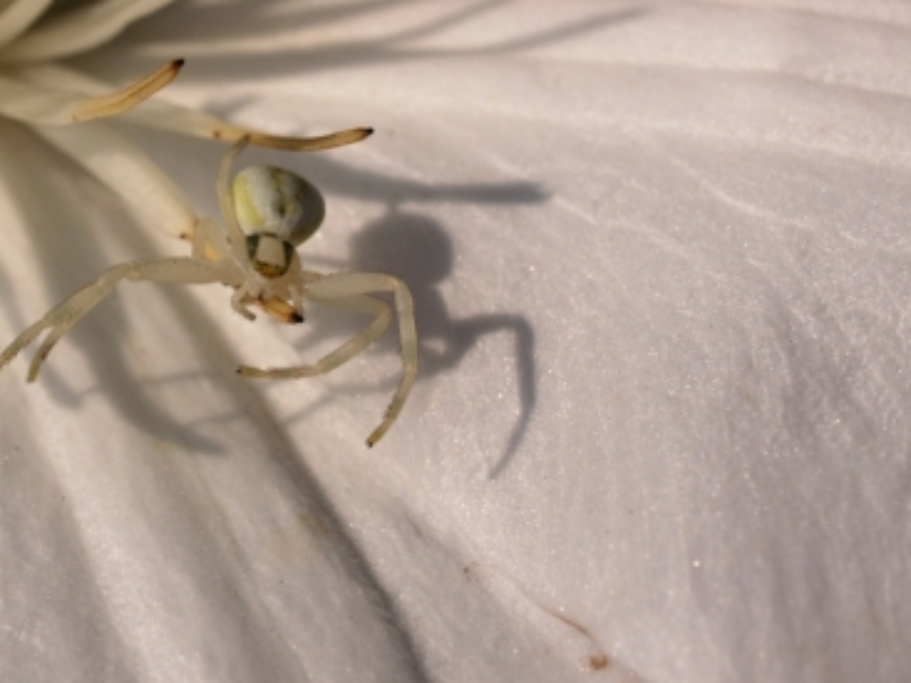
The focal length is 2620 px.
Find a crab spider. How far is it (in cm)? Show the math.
Pixel: (254, 276)
Edges: (31, 326), (403, 281)
Apparent size = √((403 - 31)² + (326 - 281)²) = 375 px
Real size ≈ 1.1 cm
Depth = focal length · real size / apparent size = 2620 · 1.1 / 375 = 7.7 cm
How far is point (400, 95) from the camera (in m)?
0.087
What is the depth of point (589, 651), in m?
0.075
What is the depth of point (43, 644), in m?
0.074
